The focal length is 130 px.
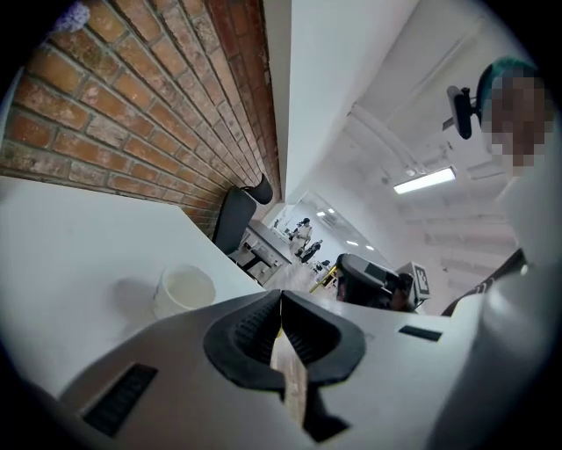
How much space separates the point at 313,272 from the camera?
4977mm

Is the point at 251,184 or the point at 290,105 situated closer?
the point at 290,105

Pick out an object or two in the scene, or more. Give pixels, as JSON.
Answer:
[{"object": "cup", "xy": [183, 291]}]

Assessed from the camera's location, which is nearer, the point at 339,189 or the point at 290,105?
the point at 290,105

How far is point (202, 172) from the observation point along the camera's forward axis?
0.571 meters

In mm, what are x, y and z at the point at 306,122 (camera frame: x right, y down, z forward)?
(176, -695, 762)

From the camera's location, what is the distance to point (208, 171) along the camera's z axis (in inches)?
23.92

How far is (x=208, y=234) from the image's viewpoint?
111.6cm

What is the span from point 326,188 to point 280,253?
7.839 ft

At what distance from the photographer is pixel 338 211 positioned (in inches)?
128.04

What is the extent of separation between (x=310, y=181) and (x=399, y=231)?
285.1 cm

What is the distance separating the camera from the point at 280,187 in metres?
2.228

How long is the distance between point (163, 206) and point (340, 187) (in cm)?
347.0

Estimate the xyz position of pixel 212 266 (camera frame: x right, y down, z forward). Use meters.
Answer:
(-0.239, 0.148, 0.427)

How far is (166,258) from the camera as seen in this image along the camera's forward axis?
0.943ft

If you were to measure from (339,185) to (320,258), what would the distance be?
2.904m

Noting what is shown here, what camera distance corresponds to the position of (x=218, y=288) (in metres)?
0.357

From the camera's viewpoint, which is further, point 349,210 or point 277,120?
point 349,210
